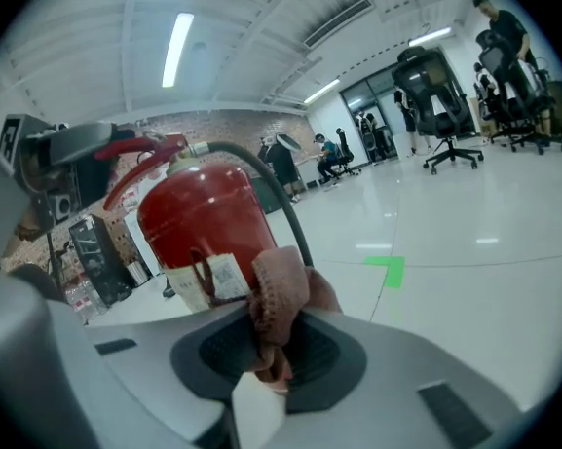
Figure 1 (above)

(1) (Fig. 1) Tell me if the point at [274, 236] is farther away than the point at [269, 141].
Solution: no
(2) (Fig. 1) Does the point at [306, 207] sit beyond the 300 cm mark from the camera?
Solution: no
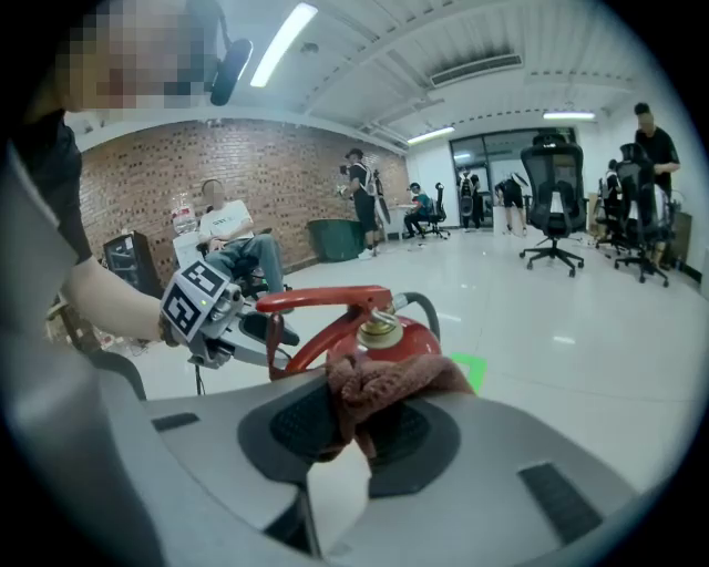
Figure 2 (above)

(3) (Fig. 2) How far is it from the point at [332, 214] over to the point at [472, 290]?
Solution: 257 cm
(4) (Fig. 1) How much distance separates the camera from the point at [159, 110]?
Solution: 171 cm
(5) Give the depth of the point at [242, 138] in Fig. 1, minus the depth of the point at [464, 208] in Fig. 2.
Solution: -51 cm
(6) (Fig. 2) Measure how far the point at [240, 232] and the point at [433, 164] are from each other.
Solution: 510 cm
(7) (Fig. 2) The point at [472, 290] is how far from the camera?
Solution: 97 cm
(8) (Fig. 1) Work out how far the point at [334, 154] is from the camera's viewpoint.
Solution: 320 cm
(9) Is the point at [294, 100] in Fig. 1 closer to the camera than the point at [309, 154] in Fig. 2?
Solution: no
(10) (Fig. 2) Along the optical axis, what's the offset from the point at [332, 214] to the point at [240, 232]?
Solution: -161 cm
